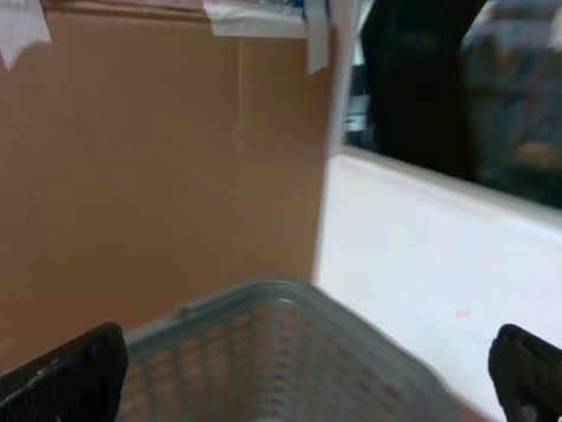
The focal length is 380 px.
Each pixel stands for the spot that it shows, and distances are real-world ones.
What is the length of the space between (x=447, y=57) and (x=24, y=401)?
0.712 m

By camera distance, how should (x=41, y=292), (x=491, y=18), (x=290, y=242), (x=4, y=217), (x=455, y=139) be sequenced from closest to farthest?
(x=4, y=217), (x=41, y=292), (x=491, y=18), (x=455, y=139), (x=290, y=242)

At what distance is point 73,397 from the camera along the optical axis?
83 millimetres

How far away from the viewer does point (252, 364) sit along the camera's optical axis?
561 mm

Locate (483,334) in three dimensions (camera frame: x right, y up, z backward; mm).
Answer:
(343, -208, -621)

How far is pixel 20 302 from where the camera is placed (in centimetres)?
50.9

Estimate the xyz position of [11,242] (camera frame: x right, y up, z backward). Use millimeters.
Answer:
(-324, -38, -478)

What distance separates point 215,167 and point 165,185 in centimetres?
8.7

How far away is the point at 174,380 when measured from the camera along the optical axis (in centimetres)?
47.8

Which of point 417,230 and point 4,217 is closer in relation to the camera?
point 4,217

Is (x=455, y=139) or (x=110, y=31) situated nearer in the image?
(x=110, y=31)

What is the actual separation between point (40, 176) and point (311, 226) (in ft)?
1.727

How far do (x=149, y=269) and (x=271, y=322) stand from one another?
0.719 ft

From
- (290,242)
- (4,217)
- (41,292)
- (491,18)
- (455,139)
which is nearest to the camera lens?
(4,217)

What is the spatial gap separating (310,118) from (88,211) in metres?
0.419

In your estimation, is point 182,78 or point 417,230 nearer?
point 182,78

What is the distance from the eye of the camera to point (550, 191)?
546 mm

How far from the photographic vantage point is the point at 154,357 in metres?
0.449

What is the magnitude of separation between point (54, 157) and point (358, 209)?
53.3cm

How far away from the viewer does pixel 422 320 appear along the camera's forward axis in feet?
2.341

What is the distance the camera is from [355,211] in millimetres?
788

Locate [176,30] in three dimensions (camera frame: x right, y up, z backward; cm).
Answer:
(-13.9, 24.2, -51.9)

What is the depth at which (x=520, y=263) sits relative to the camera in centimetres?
55.4
